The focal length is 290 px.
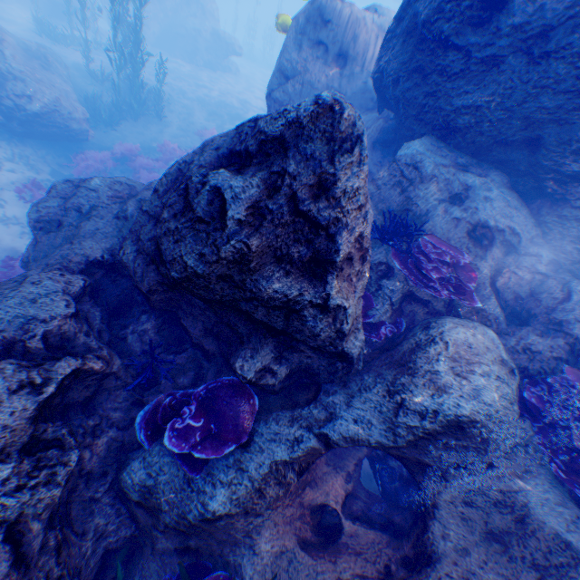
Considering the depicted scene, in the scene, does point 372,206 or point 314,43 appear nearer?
point 372,206

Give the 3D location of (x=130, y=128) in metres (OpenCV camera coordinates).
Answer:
(-8.91, -9.01, 16.16)

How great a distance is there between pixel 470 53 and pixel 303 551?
8.12 metres

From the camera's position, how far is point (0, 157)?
1089 centimetres

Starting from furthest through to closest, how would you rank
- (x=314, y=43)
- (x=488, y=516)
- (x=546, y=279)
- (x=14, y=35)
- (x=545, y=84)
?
1. (x=14, y=35)
2. (x=314, y=43)
3. (x=546, y=279)
4. (x=545, y=84)
5. (x=488, y=516)

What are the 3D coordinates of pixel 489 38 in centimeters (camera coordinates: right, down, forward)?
(333, -420, 484)

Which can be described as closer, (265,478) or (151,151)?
(265,478)

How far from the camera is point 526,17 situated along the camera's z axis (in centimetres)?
452

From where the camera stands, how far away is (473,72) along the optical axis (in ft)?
16.8

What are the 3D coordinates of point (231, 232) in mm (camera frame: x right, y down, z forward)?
(-539, -531, 2676)

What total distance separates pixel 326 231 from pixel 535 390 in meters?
4.12

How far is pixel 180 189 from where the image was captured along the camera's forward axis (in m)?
3.03

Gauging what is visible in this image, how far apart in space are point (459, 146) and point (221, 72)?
31.1 meters

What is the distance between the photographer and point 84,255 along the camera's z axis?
13.6 feet

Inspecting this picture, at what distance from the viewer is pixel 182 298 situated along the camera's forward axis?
382 cm

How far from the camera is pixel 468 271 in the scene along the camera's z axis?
15.3 feet

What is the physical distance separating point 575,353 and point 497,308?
4.10ft

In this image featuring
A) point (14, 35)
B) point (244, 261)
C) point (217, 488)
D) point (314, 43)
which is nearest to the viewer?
point (244, 261)

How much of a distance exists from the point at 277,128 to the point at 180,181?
1.43 metres

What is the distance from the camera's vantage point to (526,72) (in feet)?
15.3

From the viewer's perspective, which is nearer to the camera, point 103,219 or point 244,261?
point 244,261

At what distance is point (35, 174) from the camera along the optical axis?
456 inches

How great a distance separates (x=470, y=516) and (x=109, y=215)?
6.77 m
